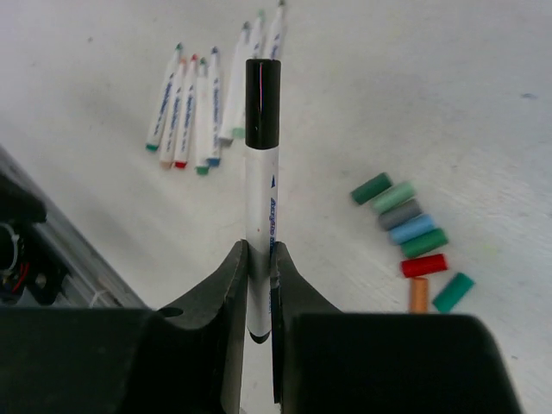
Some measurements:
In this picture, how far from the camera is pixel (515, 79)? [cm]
Looks like 22.0 centimeters.
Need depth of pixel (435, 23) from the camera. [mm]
Its depth is about 240 millimeters.
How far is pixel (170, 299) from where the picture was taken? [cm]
Its depth is about 35.6 centimeters.
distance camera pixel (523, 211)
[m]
I'd estimate 0.219 meters.
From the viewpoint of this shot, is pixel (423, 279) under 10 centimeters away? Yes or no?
no
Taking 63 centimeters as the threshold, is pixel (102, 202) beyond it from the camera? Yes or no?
no
